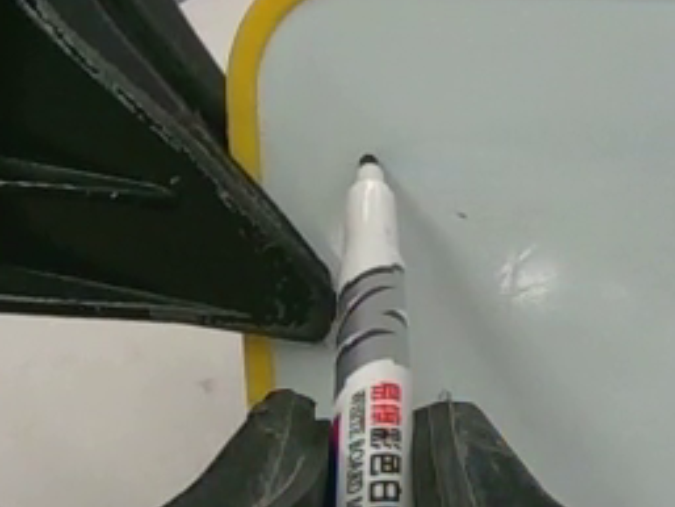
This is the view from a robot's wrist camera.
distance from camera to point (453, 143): 19 cm
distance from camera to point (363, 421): 13 cm
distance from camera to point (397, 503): 12 cm
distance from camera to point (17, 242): 21 cm
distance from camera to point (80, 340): 51 cm
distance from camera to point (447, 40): 19 cm
